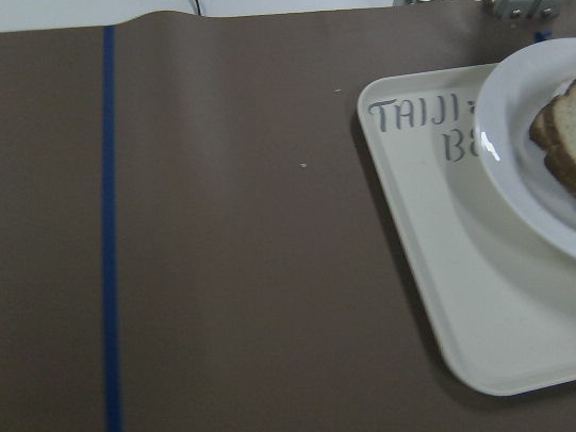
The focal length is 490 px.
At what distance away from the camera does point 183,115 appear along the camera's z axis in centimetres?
39.5

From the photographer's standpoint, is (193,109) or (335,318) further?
(193,109)

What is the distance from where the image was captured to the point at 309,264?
35.0 cm

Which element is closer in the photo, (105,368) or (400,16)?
(105,368)

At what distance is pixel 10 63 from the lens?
41.6 cm

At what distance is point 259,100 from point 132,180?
0.120 m

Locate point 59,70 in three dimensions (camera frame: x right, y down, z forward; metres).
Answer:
(-0.190, -0.121, 0.416)

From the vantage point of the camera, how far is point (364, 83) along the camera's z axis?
1.381 ft

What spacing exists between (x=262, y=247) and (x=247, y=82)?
14.8cm

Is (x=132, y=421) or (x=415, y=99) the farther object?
(x=415, y=99)

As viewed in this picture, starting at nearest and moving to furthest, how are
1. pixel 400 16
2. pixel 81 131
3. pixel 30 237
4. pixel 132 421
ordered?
1. pixel 132 421
2. pixel 30 237
3. pixel 81 131
4. pixel 400 16

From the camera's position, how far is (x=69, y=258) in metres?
0.347

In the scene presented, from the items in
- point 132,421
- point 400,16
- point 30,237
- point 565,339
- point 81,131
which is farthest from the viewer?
point 400,16

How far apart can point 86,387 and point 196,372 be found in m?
0.068

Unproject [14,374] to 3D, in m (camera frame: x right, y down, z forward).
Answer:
(-0.172, 0.100, 0.313)

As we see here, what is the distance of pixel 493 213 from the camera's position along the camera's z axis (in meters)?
0.364

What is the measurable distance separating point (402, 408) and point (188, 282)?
6.43 inches

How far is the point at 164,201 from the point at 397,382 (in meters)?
0.207

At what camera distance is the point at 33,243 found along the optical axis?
35.0 cm

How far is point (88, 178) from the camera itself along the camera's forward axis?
373 mm

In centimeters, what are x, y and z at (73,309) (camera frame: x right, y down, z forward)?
(-14.2, 6.2, 33.2)

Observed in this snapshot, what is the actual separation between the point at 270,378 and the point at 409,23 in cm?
33.6

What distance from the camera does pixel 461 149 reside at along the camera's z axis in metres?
0.388
